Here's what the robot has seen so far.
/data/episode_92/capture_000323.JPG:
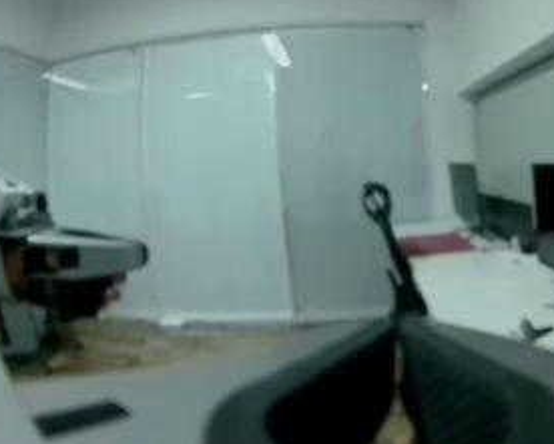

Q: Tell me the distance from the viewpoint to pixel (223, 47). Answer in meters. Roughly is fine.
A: I'd say 2.3 m.
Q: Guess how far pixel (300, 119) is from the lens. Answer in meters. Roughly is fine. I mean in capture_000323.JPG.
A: Approximately 2.3 m.
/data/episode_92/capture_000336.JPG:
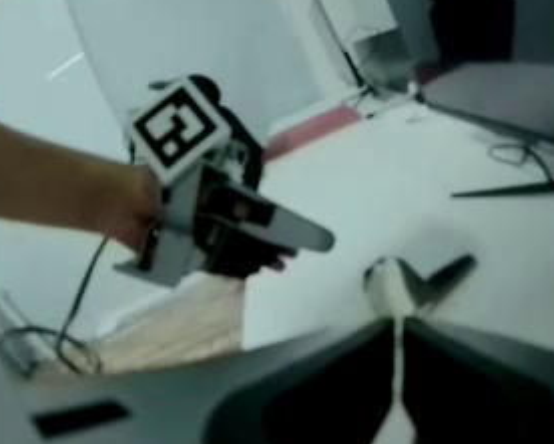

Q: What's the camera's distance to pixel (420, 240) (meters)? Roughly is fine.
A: It's roughly 0.4 m from the lens.
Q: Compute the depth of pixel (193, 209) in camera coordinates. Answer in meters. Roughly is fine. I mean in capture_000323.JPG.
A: It's roughly 2.6 m from the lens.
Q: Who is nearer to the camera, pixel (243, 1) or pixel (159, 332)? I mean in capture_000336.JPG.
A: Going with pixel (243, 1).
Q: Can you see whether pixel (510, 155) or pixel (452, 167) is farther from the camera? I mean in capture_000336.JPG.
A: The more distant is pixel (452, 167).
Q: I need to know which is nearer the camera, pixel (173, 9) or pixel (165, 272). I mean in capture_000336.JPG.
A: pixel (165, 272)
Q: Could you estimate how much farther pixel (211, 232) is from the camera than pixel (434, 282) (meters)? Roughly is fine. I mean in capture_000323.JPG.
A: Approximately 1.5 m.
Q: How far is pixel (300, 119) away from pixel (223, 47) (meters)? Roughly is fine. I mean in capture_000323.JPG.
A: 0.9 m
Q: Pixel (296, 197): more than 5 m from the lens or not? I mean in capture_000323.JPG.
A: no
